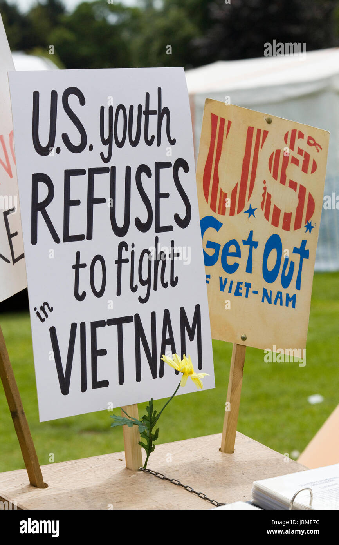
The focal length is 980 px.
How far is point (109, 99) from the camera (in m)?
2.05
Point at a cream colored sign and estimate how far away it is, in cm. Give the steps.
Pixel: (259, 223)
Opposite edges: (255, 112), (264, 347)
Size in pixels = sqrt((264 - 255)^2 + (347 - 112)^2) = 235 px
Real size: about 53.2 cm
Depth = focal length * real size / size in pixels = 980 * 53.2 / 235 = 221.9 cm
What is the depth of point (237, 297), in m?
2.23
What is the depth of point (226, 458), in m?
2.21
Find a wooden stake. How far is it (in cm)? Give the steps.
Pixel: (233, 398)
Opposite edges: (227, 452), (240, 345)
Size in pixels = sqrt((240 - 227)^2 + (452 - 345)^2) = 108 px
Real size: about 24.5 cm
Depth = focal length * real size / size in pixels = 980 * 24.5 / 108 = 222.3 cm
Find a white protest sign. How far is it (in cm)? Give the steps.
Pixel: (109, 234)
Opposite edges: (98, 71), (120, 403)
Size in pixels = sqrt((120 - 98)^2 + (403 - 71)^2) = 333 px
Real size: about 69.8 cm
Depth = focal length * real size / size in pixels = 980 * 69.8 / 333 = 205.4 cm
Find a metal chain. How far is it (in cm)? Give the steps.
Pixel: (181, 485)
Opposite edges: (139, 467), (225, 504)
Size in pixels = sqrt((225 - 139)^2 + (504 - 467)^2) = 94 px
Real size: about 19.4 cm
Depth = focal length * real size / size in pixels = 980 * 19.4 / 94 = 202.3 cm
